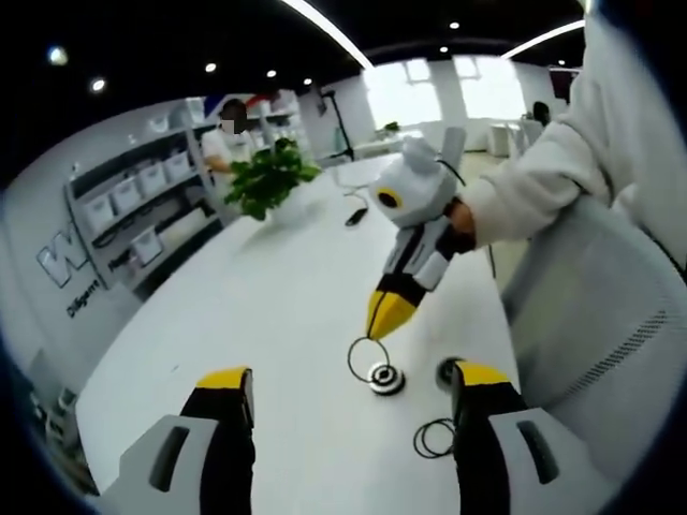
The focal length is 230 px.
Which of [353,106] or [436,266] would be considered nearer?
[436,266]

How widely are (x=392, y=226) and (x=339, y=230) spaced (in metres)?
0.16

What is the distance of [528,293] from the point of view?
10.00 inches

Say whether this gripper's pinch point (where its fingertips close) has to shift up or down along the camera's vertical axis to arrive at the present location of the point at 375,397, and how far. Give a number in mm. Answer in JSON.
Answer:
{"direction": "down", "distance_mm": 101}

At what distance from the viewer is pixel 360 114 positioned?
13.885 feet

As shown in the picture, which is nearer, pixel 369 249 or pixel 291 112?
pixel 369 249

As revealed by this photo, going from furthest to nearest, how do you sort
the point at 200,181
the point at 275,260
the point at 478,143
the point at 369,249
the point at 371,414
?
the point at 478,143, the point at 200,181, the point at 275,260, the point at 369,249, the point at 371,414

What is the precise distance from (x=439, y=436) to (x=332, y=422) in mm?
123

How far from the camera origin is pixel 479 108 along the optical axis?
11.312 ft

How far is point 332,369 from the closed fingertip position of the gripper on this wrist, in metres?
0.19

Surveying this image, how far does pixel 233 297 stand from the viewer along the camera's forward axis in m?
0.51

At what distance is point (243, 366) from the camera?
321 mm

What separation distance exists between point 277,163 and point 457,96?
492.7 cm

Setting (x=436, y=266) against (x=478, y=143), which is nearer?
(x=436, y=266)

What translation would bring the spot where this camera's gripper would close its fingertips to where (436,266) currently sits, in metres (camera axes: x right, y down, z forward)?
(0.073, -0.055, 0.073)

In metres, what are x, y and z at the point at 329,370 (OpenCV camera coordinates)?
(-0.027, 0.147, 0.285)

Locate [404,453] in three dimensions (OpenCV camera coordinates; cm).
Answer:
(5.7, 19.5, 16.8)

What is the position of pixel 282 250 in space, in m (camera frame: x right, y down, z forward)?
(-0.194, -0.037, 0.655)

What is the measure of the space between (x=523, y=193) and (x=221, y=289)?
68.5 cm

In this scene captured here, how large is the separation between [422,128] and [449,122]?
62.7 cm

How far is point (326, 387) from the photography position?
0.862ft

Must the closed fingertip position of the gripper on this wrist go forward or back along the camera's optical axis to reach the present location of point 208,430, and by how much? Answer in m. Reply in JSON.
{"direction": "back", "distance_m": 0.064}

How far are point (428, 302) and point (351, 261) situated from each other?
0.21 m

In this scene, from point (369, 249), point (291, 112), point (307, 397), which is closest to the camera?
point (307, 397)

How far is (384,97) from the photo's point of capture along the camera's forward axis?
12.851ft

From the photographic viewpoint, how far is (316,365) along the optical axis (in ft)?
0.97

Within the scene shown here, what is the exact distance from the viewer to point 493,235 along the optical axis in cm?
23.2
